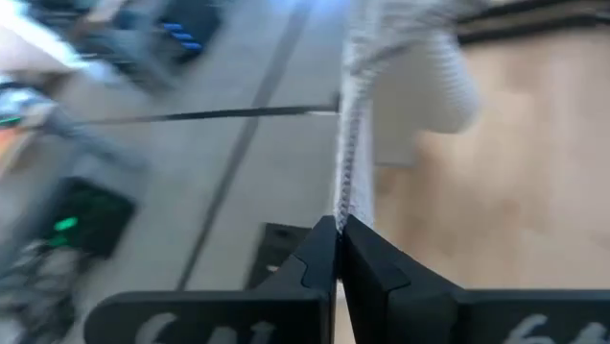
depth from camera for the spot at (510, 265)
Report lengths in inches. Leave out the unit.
14.3
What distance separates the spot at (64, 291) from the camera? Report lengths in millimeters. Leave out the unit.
2365
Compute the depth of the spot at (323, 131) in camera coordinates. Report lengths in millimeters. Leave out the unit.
1786
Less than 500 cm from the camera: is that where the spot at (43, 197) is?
Yes.
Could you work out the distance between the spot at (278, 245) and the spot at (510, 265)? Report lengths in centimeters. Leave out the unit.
62.1
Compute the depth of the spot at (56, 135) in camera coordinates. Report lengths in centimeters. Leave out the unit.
244.5
